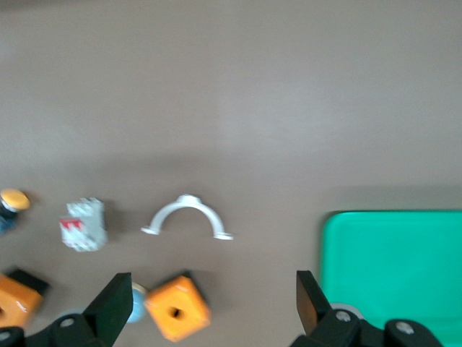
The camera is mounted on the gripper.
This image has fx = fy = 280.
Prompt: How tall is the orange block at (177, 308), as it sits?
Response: It stands 6.7 cm high.

